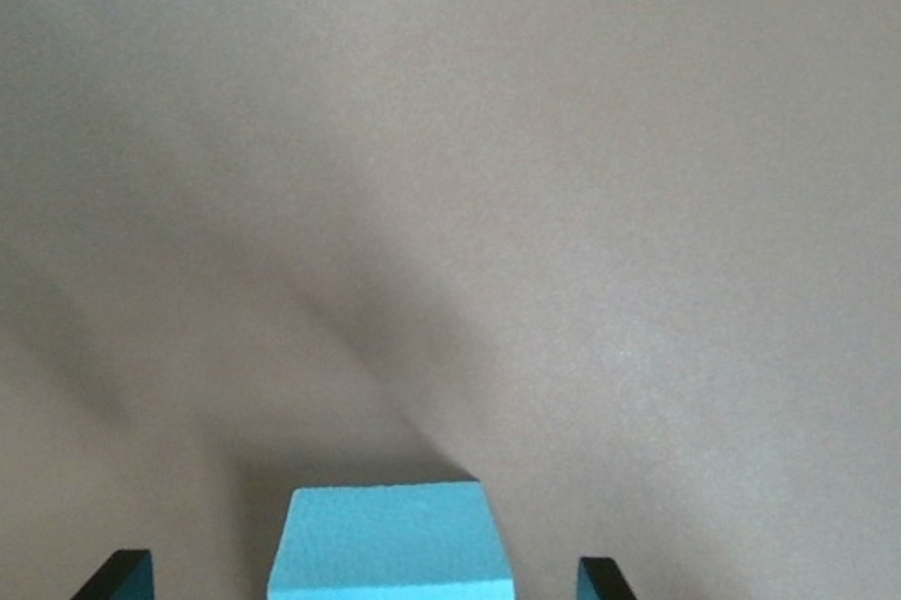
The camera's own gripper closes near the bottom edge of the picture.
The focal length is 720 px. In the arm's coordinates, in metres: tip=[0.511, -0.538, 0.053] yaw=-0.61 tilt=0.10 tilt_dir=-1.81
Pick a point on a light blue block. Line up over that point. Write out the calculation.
Light blue block: at (392, 580)
Going straight down, the gripper lands at: (366, 592)
Error right in the picture ≈ 0.006 m
Error up in the picture ≈ 0.004 m
Picture right, in the arm's axes = (cos(yaw), sin(yaw)) = (cos(-0.61), sin(-0.61)) = (0.820, -0.573)
Picture up, in the arm's axes = (-sin(yaw), cos(yaw)) = (0.573, 0.820)
Move = error right × picture right + error up × picture up = 0.006 × (0.820, -0.573) + 0.004 × (0.573, 0.820) = (0.007, 0.000) m
Goal = tip + move = (0.511, -0.538) + (0.007, 0.000) = (0.518, -0.538) m
Distance to move = √(0.007² + 0.000²) = 0.007 m
Lined up before moving (within 0.02 m)? 0.007 < 0.02, so yes
